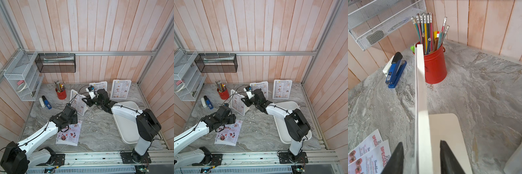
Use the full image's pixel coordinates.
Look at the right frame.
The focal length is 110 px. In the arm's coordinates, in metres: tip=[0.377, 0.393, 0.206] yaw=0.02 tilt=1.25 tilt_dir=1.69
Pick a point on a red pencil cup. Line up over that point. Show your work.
Red pencil cup: at (435, 68)
Going straight down, the gripper lands at: (423, 147)
Offset right in the picture ≈ 0.002 m
Offset up in the picture ≈ 0.249 m
Picture right, in the arm's axes = (cos(yaw), sin(yaw)) = (cos(0.02), sin(0.02)) = (1.000, 0.020)
Picture up, in the arm's axes = (-sin(yaw), cos(yaw)) = (-0.020, 1.000)
Move = offset right × picture right + offset up × picture up = 0.002 × (1.000, 0.020) + 0.249 × (-0.020, 1.000) = (-0.003, 0.249) m
New position = tip + move = (0.377, 0.393) + (-0.003, 0.249) = (0.374, 0.642) m
Distance to move = √((-0.003)² + 0.249²) = 0.249 m
Lined up to begin with (within 0.02 m)? 0.249 ≥ 0.02, so no
